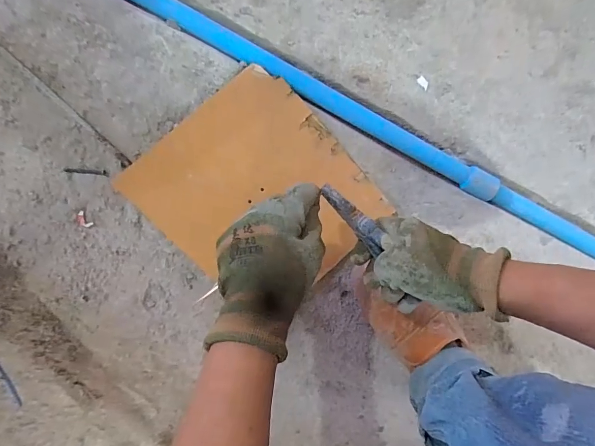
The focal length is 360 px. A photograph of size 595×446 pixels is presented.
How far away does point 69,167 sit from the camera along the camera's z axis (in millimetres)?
448

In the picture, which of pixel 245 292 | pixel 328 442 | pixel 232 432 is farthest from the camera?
pixel 328 442

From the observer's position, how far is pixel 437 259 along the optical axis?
0.292 m

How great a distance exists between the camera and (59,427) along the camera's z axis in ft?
1.587

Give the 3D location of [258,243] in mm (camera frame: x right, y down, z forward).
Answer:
(-31, 17, 299)

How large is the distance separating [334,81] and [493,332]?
1.350 feet

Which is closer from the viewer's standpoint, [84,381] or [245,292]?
[245,292]

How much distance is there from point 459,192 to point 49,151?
1.663ft

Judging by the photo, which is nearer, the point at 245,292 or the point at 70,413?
the point at 245,292

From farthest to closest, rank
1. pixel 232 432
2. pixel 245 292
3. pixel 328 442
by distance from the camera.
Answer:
pixel 328 442 → pixel 245 292 → pixel 232 432

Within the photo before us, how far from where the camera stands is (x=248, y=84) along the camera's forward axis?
0.438m

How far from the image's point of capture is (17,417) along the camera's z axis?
47.6 centimetres

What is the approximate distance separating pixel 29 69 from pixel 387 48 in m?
0.418

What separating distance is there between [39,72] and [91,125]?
75 mm

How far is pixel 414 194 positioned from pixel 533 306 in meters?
0.245

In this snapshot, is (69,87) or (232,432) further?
(69,87)

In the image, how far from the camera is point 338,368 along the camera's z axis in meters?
0.500

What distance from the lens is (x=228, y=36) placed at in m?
0.438

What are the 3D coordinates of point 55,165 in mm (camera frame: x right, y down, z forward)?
(-282, -68, 447)

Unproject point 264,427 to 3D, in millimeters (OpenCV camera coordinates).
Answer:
(-23, 150, 268)

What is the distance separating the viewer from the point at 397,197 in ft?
1.590

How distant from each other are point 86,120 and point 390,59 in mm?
376

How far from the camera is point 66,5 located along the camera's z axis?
424 mm
